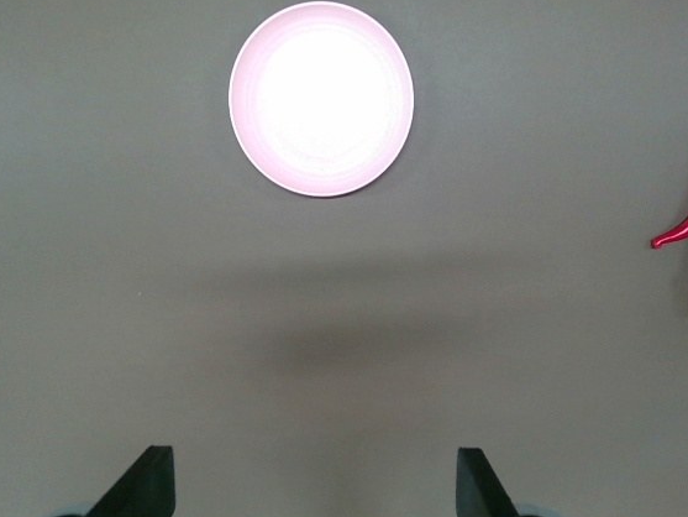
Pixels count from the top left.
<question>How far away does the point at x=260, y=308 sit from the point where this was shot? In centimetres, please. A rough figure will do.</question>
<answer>58 centimetres.</answer>
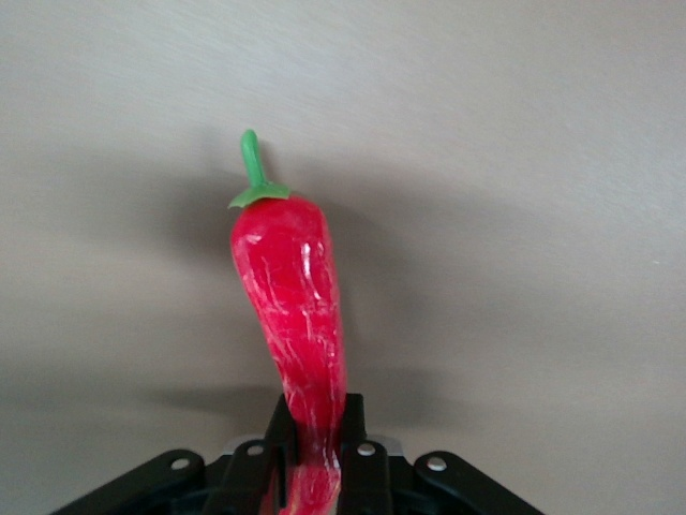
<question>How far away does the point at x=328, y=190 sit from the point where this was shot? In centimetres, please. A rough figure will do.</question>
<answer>14 centimetres.</answer>
